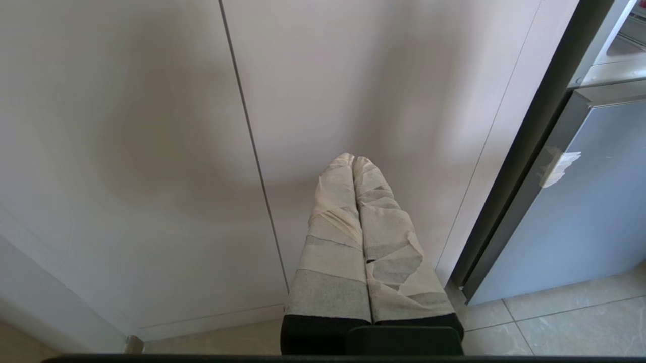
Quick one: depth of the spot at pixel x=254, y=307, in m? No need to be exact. 0.95m.
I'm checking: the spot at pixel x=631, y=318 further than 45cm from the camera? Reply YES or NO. YES
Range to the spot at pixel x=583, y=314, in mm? The spot at pixel x=583, y=314 sits about 1073mm away.
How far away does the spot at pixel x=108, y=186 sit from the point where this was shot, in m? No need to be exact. 0.55m, roughly.
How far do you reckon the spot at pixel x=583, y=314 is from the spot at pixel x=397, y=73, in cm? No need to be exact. About 110cm apart.
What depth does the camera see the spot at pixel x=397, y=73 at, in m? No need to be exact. Close to 0.51m.
